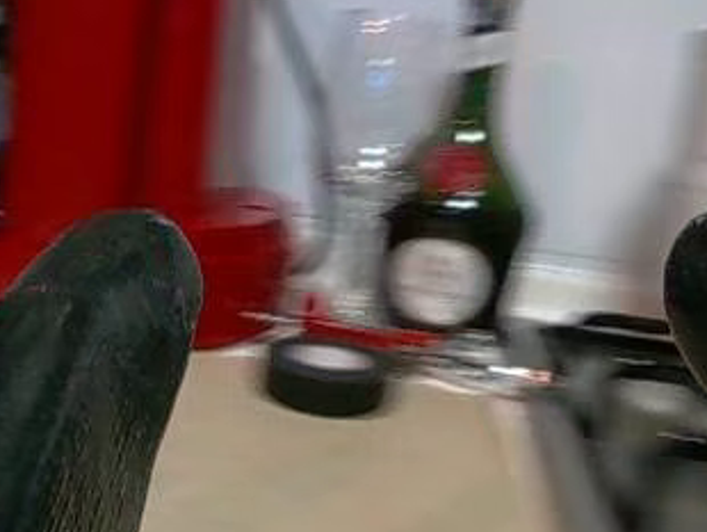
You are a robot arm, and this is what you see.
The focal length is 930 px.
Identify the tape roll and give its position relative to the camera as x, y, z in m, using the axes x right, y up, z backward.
(-0.017, -0.096, -0.443)
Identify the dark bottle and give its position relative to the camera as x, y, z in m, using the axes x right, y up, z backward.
(0.058, -0.022, -0.577)
